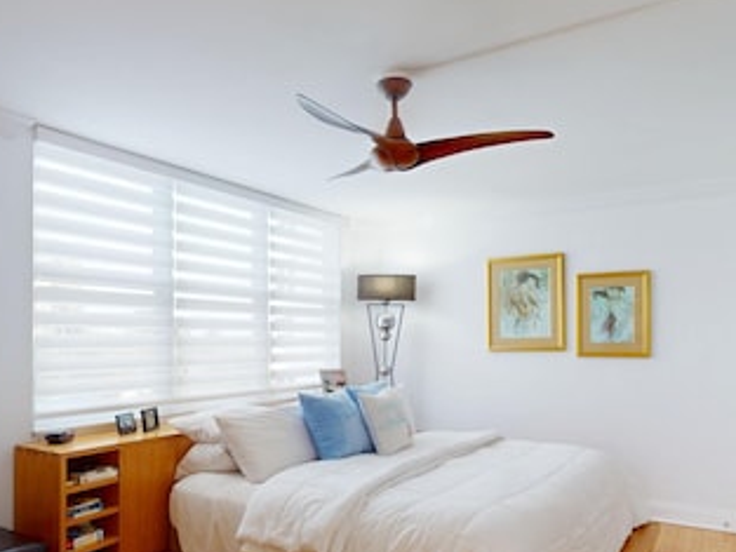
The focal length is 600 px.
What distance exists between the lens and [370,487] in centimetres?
253

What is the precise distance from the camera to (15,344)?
3.12 m

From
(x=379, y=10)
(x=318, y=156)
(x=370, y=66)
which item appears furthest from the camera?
(x=318, y=156)

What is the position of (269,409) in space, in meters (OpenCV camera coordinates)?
(-0.54, 0.77, 3.38)

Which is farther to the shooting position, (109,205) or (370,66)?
(109,205)

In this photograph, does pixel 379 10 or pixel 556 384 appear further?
pixel 556 384

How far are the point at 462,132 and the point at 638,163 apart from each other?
1265 millimetres

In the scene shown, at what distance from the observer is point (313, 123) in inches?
123

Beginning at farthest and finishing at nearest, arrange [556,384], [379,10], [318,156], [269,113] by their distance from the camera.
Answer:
[556,384] > [318,156] > [269,113] > [379,10]

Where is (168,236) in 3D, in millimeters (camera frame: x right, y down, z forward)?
(-1239, -227, 3981)

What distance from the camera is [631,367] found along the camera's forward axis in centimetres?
422

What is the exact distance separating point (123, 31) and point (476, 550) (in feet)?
7.29

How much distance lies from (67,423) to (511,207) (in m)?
3.42

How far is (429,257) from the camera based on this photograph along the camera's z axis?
5385mm

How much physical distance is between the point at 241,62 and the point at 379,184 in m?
1.88

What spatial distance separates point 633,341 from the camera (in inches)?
166

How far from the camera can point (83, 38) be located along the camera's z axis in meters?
2.38

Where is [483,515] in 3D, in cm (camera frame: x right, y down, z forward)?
(45, 92, 218)

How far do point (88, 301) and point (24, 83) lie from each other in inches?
47.7

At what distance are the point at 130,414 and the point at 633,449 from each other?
3370 millimetres

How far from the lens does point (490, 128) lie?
308 centimetres

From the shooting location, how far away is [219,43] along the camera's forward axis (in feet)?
7.77
